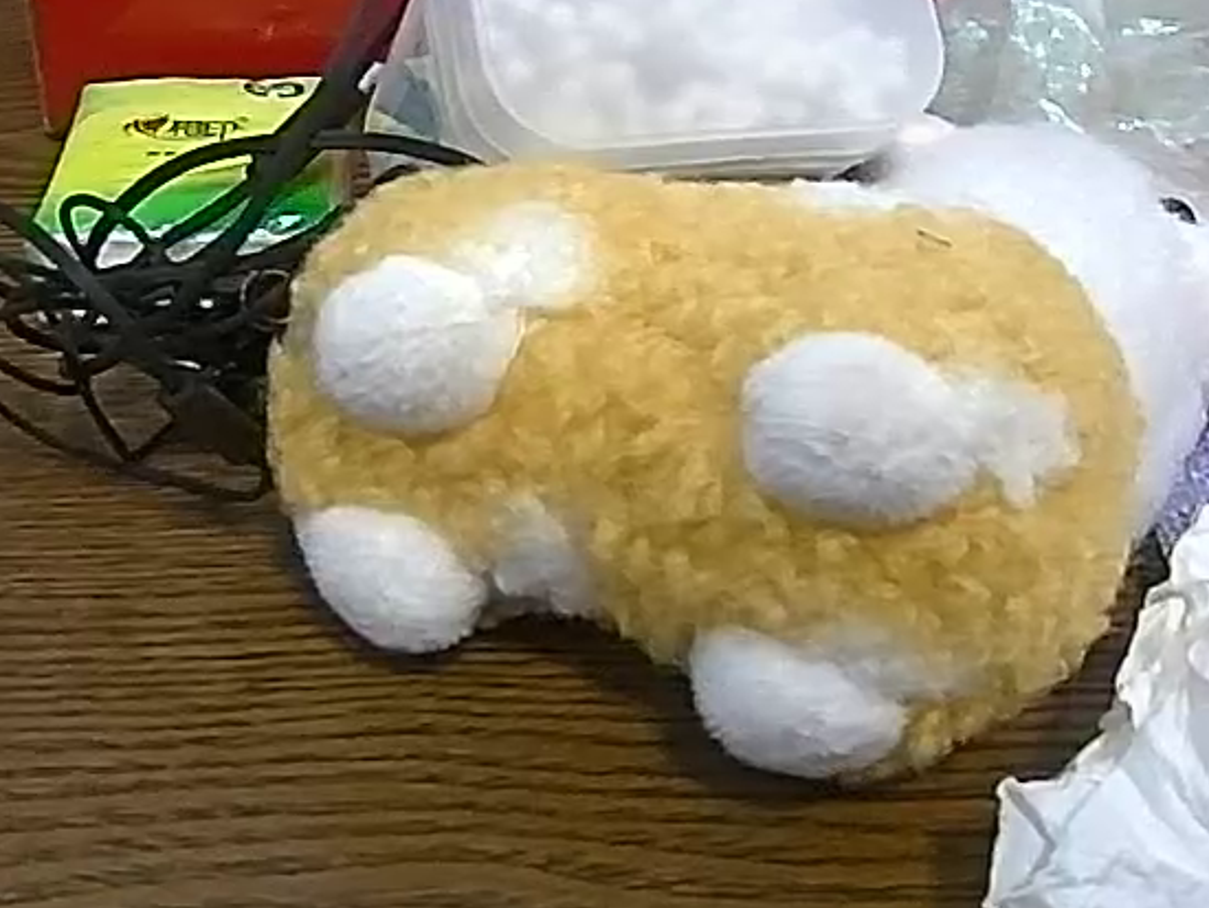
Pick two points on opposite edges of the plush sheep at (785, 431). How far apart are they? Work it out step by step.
Physical size ≈ 6.3 cm
Opposite edges: (763, 185), (817, 776)
Size in pixels = sqrt((817 - 763)^2 + (776 - 185)^2) = 593 px
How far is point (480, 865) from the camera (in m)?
0.173
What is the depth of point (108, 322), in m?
0.218
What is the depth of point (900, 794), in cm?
18.0
